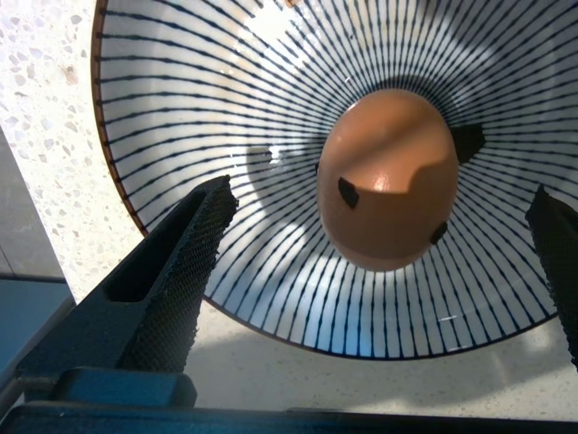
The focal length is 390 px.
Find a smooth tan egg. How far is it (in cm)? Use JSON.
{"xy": [386, 187], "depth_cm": 10.8}
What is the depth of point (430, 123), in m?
0.110
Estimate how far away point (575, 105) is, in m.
0.132
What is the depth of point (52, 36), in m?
0.131
